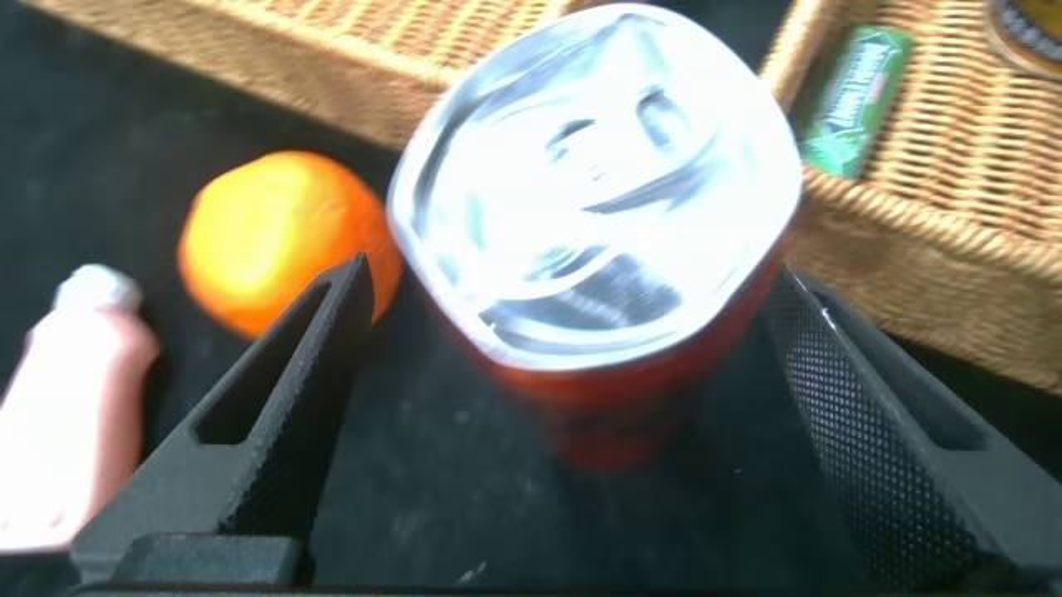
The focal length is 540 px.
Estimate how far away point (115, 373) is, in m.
0.22
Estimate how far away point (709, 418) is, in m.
0.20
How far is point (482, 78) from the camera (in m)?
0.08
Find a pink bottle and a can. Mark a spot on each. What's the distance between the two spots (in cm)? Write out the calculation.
Pink bottle: pixel (72, 400), depth: about 21.0 cm
Can: pixel (633, 88), depth: about 8.0 cm
Gap in the image plane: about 20.7 cm
Depth gap = 21.0 - 8.0 = 13.0 cm
Distance = sqrt(gap in the image plane^2 + depth gap^2) = sqrt(20.7^2 + 13.0^2) = 24.4 cm
